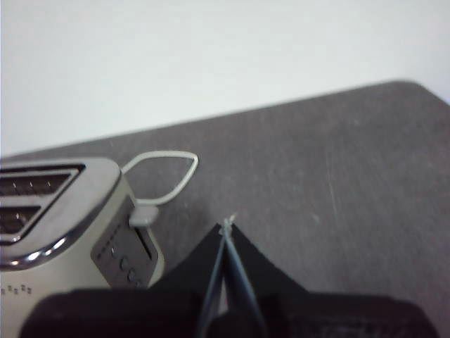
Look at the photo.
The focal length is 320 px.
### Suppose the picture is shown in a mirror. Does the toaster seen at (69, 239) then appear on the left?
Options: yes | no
no

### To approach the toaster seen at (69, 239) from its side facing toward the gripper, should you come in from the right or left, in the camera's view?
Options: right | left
right

